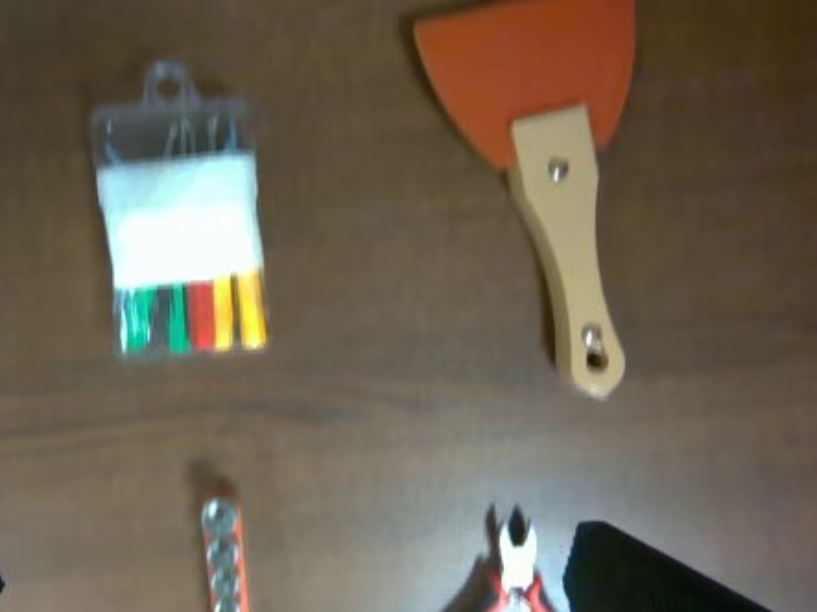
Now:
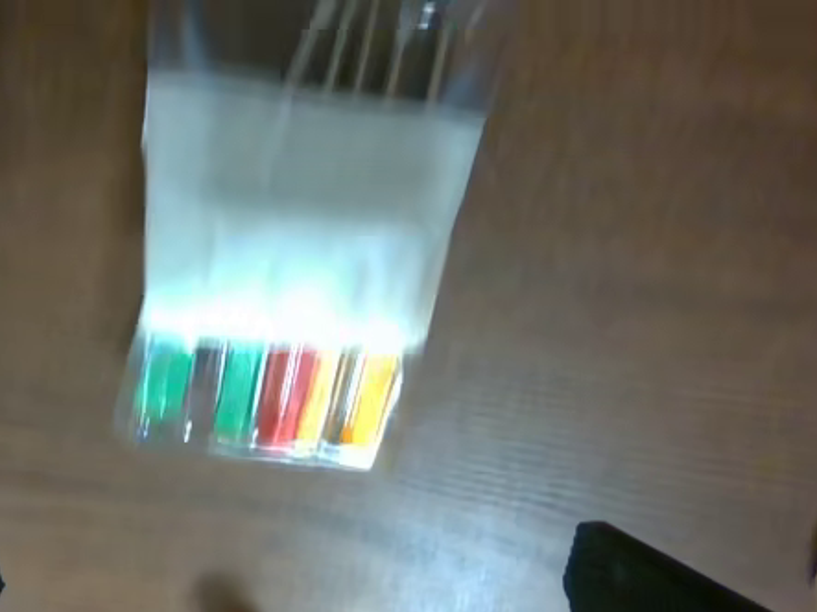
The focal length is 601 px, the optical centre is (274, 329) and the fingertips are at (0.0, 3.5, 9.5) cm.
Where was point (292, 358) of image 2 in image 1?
[198, 288]
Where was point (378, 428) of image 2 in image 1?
[260, 318]
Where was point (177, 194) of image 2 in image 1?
[121, 220]
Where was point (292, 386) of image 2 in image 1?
[204, 304]
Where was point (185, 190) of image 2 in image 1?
[124, 217]
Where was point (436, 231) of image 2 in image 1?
[248, 206]
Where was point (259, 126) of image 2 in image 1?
[149, 178]
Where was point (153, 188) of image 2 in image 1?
[109, 224]
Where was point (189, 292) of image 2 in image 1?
[135, 263]
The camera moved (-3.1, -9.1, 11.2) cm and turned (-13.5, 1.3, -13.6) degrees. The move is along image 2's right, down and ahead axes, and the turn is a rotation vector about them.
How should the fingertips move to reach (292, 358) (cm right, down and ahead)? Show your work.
Match in image 1: (198, 288)
Lens distortion: small
Without the rotation = (198, 288) rotated by (13.5, -1.3, 13.6) degrees = (210, 122)
Disparity in y = 122 - 358 = -236 px
Pixels from centre = 122 - 329 = -207 px
Depth = (focal length * move down - pixels from centre * move ahead) / disparity = (601 * (-9.1) - (-207) * 11.2) / (-236) = (-5469.1 - (-2318.4)) / (-236) = -3150.7 / (-236) = 13.4 cm
Right of the camera = (x - centre x) * depth / focal length = (292 - 274) * 13.4 / 601 = 0.4 cm
Down from the camera = (y - centre y) * depth / focal length = (358 - 329) * 13.4 / 601 = 0.6 cm
Offset = (right, down, depth) - fingertips = (0.4, 0.6, 13.4) - (0.0, 3.5, 9.5) = (0.4, -2.9, 3.9) cm
Between the fingers? no
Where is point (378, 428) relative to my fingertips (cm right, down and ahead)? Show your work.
Match in image 1: (260, 318)
Lens distortion: small
Without the rotation = (260, 318) rotated by (13.5, -1.3, 13.6) degrees = (266, 170)
Disparity in y = 170 - 428 = -258 px
Pixels from centre = 170 - 329 = -159 px
Depth = (focal length * move down - pixels from centre * move ahead) / disparity = (601 * (-9.1) - (-159) * 11.2) / (-258) = (-5469.1 - (-1780.8)) / (-258) = -3688.3 / (-258) = 14.3 cm
Right of the camera = (x - centre x) * depth / focal length = (378 - 274) * 14.3 / 601 = 2.5 cm
Down from the camera = (y - centre y) * depth / focal length = (428 - 329) * 14.3 / 601 = 2.4 cm
Offset = (right, down, depth) - fingertips = (2.5, 2.4, 14.3) - (0.0, 3.5, 9.5) = (2.5, -1.1, 4.8) cm
Between the fingers? no
